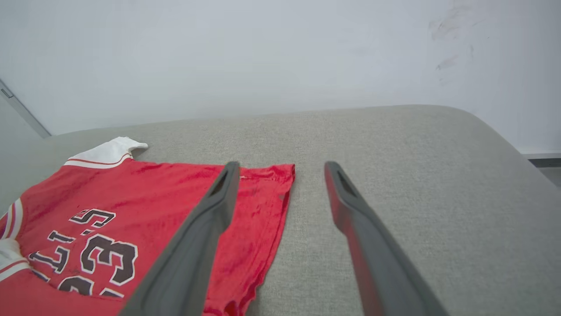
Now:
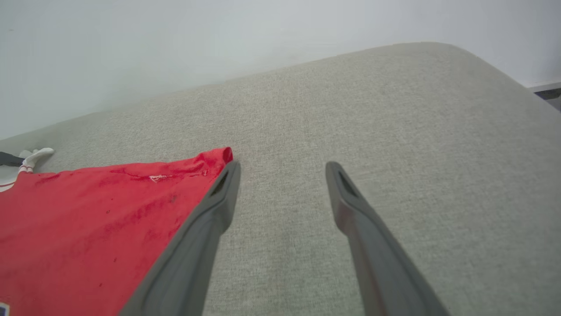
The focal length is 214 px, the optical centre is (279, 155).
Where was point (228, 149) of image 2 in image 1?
[293, 165]
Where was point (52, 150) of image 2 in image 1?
[147, 145]
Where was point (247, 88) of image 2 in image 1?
[300, 123]
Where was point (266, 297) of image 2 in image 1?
[317, 261]
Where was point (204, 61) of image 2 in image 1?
[259, 94]
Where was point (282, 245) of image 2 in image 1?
[328, 233]
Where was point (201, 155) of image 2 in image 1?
[273, 166]
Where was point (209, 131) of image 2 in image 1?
[273, 151]
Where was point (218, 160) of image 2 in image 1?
[287, 172]
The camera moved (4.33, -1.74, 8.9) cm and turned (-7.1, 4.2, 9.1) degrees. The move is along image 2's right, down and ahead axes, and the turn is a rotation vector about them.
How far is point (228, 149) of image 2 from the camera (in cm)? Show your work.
In image 1: (293, 165)
Lens distortion: small
Corrected for the turn = (293, 165) rotated by (7.1, -4.2, -9.1) degrees = (277, 137)
Disparity in x = 277 - 228 = 49 px
Pixels from centre = 277 - 279 = -2 px
Depth = (focal length × move right - pixels from centre × move ahead) / disparity = (214 × 4.33 - (-2) × 8.9) / 49 = (926.62 - (-17.8)) / 49 = 944.42 / 49 = 19.3 cm
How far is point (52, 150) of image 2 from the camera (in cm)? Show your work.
In image 1: (147, 145)
Lens distortion: too large to triangulate
Estimated depth ≈ 30.5 cm
